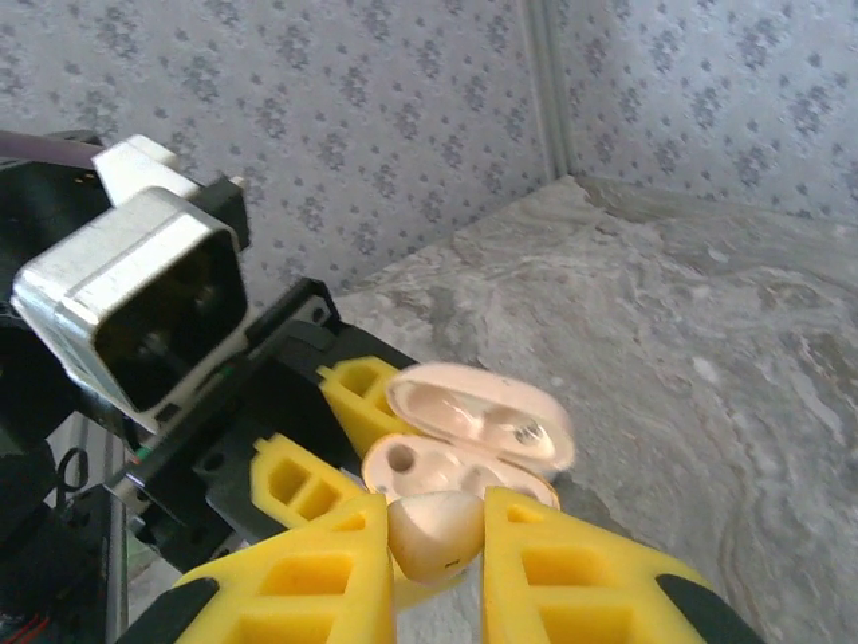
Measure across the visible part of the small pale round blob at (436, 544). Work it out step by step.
Actual size ~ 1.4 cm
Opposite edges: (435, 493), (438, 581)
Size in pixels = sqrt((438 - 435)**2 + (581 - 493)**2) = 88 px
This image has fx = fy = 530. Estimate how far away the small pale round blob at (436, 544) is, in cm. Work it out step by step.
Distance from the camera = focal length * actual size / size in pixels = 530 * 1.4 / 88 = 8.4 cm
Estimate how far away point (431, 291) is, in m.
0.64
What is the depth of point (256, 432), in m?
0.14
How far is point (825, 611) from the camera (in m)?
0.25
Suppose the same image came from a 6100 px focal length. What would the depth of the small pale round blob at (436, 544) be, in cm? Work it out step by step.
Distance from the camera = focal length * actual size / size in pixels = 6100 * 1.4 / 88 = 97.0 cm
